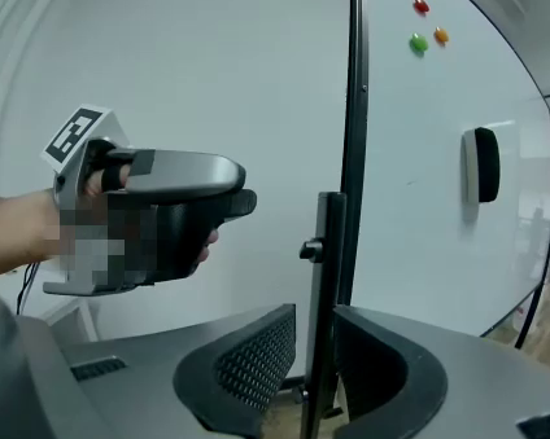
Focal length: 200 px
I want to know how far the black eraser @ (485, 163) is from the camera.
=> approx. 17.5 cm
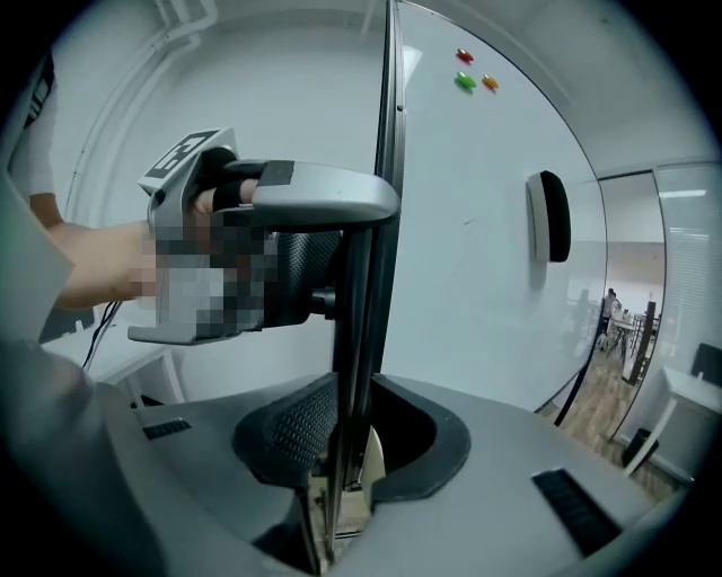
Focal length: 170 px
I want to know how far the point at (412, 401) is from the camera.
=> approx. 6.7 cm
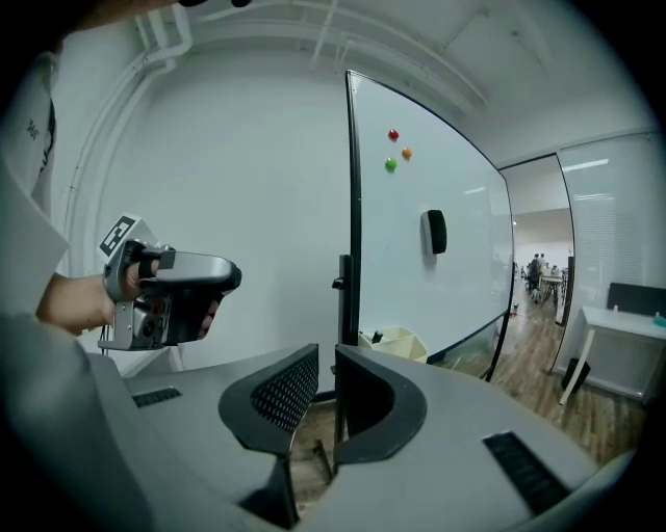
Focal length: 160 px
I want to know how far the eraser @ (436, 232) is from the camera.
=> approx. 35.4 cm
